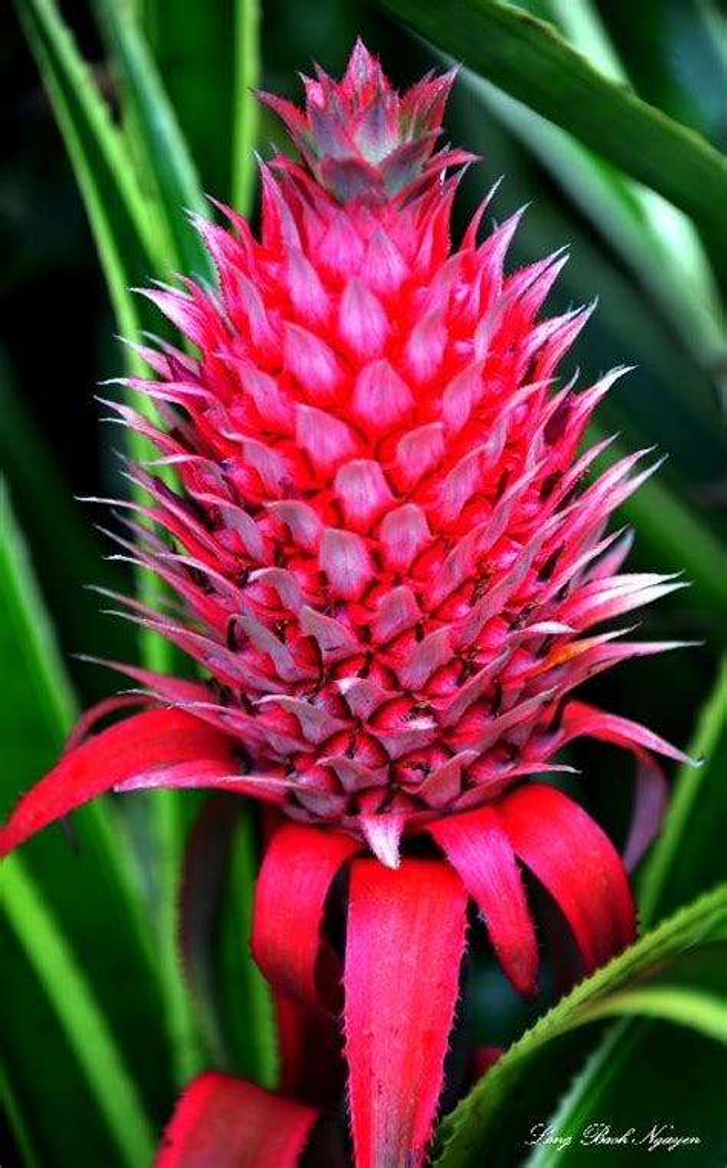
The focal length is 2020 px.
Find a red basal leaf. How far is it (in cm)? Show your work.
Location: (572, 868)
Opposite edges: (523, 787), (623, 948)
Size in the image = sqrt((623 - 523)**2 + (948 - 787)**2) = 190 px
True size ~ 3.2 cm
Depth = focal length * true size / size in the image = 2020 * 3.2 / 190 = 34.0 cm
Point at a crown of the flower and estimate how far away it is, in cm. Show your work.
Location: (368, 131)
Opposite edges: (261, 97), (471, 155)
Size in the image = sqrt((471 - 261)**2 + (155 - 97)**2) = 218 px
True size ~ 3.5 cm
Depth = focal length * true size / size in the image = 2020 * 3.5 / 218 = 32.4 cm
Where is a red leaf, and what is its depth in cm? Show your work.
Location: (494, 889)
Opposite edges: (463, 814), (536, 992)
Size in the image = sqrt((536 - 463)**2 + (992 - 814)**2) = 192 px
True size ~ 3.2 cm
Depth = focal length * true size / size in the image = 2020 * 3.2 / 192 = 33.7 cm
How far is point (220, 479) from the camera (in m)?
0.34
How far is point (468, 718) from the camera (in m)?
0.35
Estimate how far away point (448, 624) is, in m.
0.34
